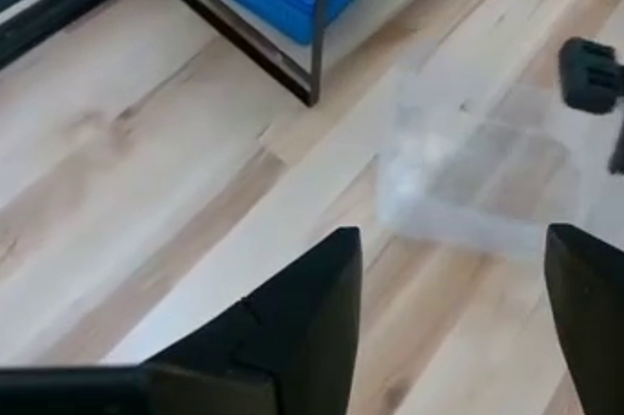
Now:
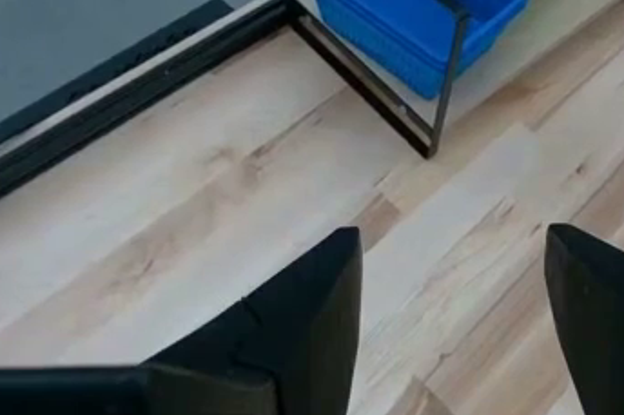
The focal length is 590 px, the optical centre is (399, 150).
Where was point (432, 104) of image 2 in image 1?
[307, 49]
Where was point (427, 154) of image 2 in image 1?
[309, 103]
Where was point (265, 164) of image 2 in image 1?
[136, 125]
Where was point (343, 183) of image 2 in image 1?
[223, 139]
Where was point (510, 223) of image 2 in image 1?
[396, 166]
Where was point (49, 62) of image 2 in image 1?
out of view
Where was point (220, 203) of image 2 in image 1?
[88, 172]
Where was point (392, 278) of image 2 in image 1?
[281, 230]
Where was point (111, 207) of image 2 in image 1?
out of view
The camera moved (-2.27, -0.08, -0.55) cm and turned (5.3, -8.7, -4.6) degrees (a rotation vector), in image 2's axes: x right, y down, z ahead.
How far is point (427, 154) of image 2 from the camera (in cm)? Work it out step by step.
In image 1: (309, 103)
Lens distortion: small
With the camera's turn undone = (309, 103) rotated by (-5.3, 8.7, 4.6) degrees = (401, 155)
Parallax in x = 401 - 427 = -26 px
Pixels from centre = 401 - 399 = 2 px
Depth = (focal length * move right - pixels from centre * move ahead) / parallax = (590 * (-2.27) - 2 * (-0.55)) / (-26) = (-1339.3 - (-1.1)) / (-26) = -1338.2 / (-26) = 51.5 cm
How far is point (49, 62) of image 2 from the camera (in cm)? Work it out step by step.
In image 1: out of view, so can't triangulate
Depth by eye ~ 157.9 cm
